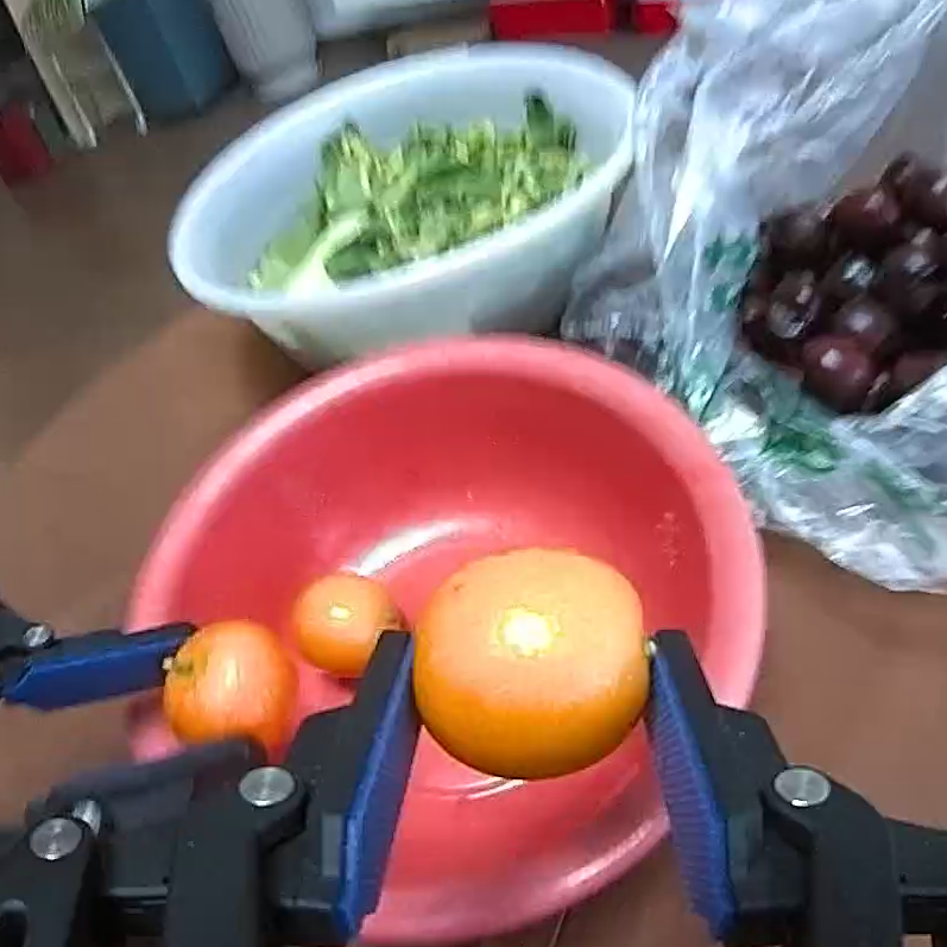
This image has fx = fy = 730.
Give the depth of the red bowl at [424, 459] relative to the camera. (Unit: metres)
Looks like 0.273 m.
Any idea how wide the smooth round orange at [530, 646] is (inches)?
About 1.4 in.
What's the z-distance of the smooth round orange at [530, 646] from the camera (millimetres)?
103 mm from the camera.
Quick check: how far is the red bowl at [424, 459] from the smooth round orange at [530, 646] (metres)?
~0.176 m
